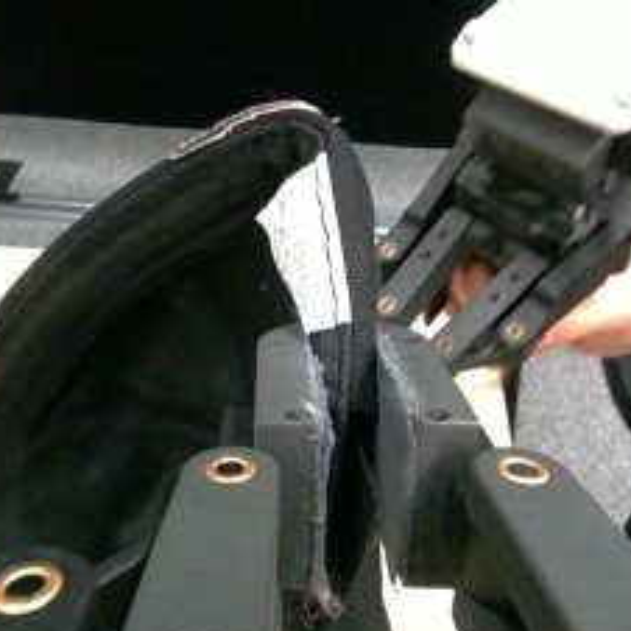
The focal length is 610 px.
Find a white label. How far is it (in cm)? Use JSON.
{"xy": [300, 216], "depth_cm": 10.3}
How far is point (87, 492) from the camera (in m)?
0.169
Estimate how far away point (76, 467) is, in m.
0.167
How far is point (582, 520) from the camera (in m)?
0.062
